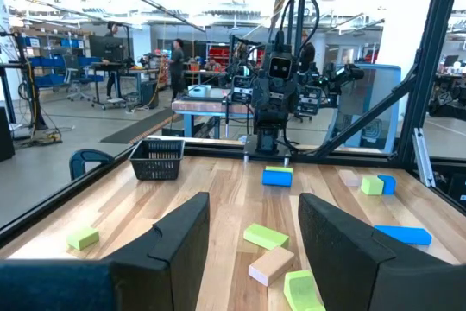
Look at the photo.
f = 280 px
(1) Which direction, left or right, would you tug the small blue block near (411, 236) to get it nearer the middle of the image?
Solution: left
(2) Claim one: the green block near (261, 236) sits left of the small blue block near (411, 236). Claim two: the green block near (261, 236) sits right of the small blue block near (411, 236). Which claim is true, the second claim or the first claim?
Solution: the first claim
